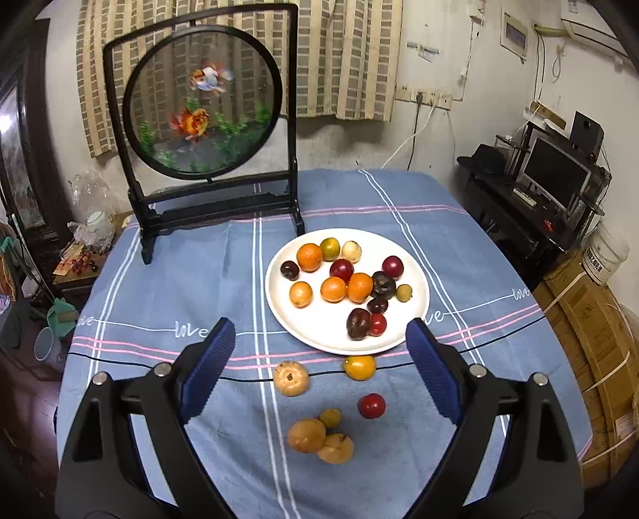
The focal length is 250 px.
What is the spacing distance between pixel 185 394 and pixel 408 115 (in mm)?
1291

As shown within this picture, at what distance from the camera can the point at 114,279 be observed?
36.9 centimetres

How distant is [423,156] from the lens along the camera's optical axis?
46.41 inches

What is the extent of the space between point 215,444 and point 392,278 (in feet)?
1.16

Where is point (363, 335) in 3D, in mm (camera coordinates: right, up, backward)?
(57, -108, -304)

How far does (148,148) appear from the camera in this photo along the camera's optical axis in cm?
34.8

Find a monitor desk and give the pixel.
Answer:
[512,211]

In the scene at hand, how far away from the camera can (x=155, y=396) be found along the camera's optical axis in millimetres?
55

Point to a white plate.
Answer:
(404,317)

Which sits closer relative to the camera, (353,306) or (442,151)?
(353,306)

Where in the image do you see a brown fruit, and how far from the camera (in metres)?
(291, 378), 0.270 metres

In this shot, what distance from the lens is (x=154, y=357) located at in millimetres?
280

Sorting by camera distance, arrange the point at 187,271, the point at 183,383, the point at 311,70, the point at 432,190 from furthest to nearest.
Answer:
the point at 311,70 > the point at 432,190 > the point at 187,271 > the point at 183,383

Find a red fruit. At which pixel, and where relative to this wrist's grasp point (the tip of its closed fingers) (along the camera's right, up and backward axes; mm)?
(372, 405), offset (63, -146, -114)

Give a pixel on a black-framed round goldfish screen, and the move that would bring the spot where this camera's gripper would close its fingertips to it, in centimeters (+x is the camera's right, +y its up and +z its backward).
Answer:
(204, 104), offset (-20.0, 29.4, -20.7)

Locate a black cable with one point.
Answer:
(501, 337)

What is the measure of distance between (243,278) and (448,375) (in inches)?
14.98

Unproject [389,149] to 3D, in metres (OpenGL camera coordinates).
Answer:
(0.363, 0.532, -1.141)

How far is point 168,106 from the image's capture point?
0.31 m

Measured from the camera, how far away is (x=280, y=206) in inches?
20.63

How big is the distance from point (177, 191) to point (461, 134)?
4.564 feet

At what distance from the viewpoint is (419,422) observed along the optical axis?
0.787 ft

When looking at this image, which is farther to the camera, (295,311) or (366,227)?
(366,227)
